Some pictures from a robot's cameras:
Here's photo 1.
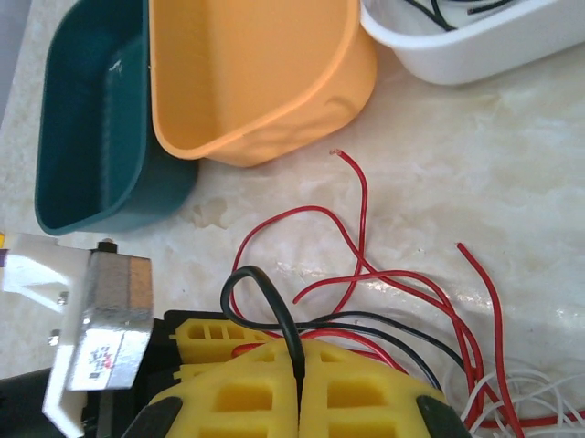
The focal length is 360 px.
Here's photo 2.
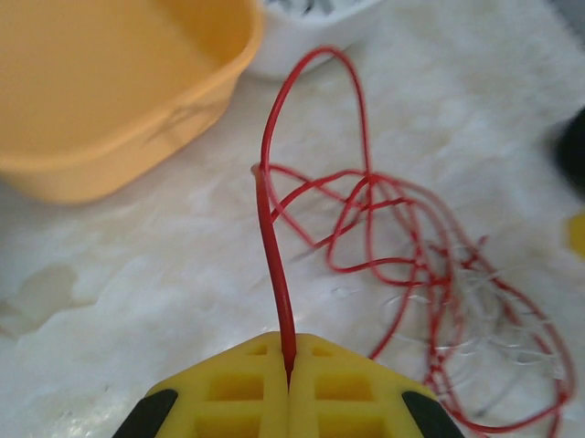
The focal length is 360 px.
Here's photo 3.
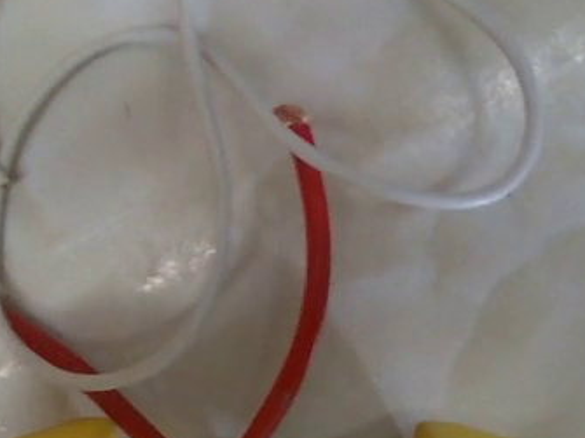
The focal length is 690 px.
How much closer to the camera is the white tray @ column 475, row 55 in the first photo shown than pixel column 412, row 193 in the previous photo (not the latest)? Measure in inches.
4
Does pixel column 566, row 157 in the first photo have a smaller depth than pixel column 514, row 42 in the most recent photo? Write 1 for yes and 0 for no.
0
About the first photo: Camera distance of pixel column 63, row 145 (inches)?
14
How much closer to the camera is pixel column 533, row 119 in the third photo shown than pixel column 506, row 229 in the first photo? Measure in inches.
4
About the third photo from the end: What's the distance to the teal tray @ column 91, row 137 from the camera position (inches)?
15
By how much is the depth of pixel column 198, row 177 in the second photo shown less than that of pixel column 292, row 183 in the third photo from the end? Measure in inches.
2
